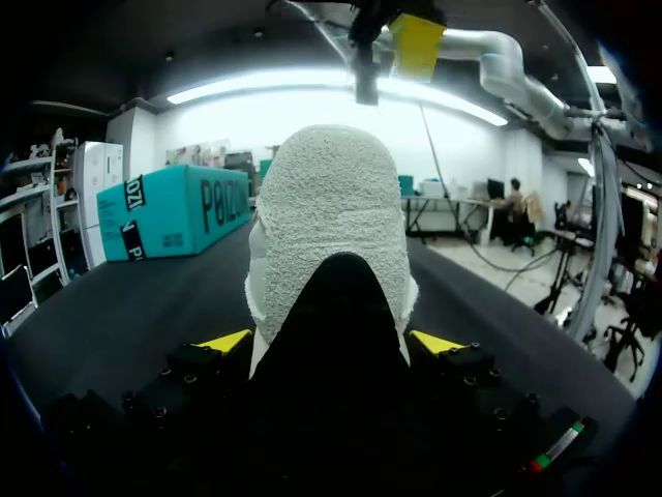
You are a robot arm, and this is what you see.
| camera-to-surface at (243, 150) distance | 2.8 m |
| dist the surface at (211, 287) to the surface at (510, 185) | 5.1 m |
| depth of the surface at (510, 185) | 3.3 m |
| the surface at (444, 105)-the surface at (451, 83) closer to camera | the surface at (451, 83) |
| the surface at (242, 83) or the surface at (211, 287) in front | the surface at (211, 287) |
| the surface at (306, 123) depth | 2.8 m |
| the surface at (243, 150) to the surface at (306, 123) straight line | 1.0 m |
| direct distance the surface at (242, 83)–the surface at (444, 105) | 3.3 m |
